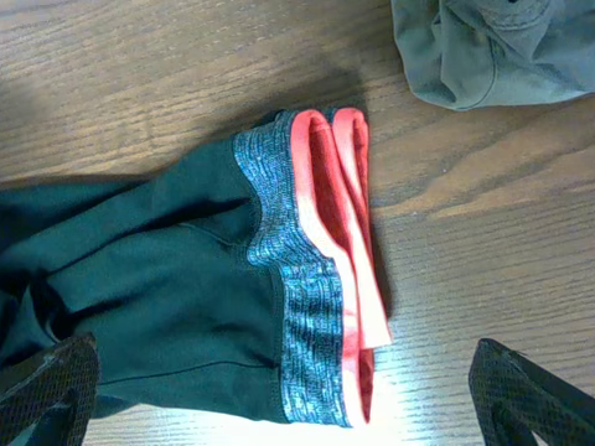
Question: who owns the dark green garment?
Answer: Can't tell from the photo, nothing in it shows who the owner is.

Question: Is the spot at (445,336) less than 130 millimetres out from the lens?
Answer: no

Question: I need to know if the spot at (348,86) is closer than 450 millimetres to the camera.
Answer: yes

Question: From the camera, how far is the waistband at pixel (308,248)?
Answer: 210 millimetres

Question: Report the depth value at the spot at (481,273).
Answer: 241 millimetres

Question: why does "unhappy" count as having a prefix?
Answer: Because "un-" is attached to the front of "happy" and changes its meaning.

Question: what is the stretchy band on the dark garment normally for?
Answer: holding the garment snugly in place

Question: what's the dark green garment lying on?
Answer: It's lying on a surface with a wood-grain look.

